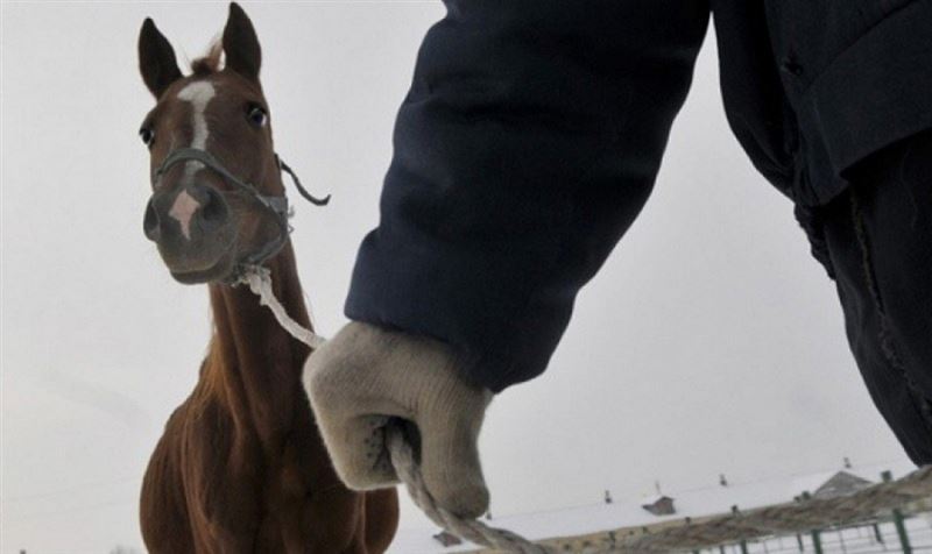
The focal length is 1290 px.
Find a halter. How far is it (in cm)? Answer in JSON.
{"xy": [253, 192], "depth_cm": 294.8}
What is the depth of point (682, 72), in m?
1.680
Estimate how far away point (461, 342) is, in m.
1.563
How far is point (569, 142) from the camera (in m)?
1.611
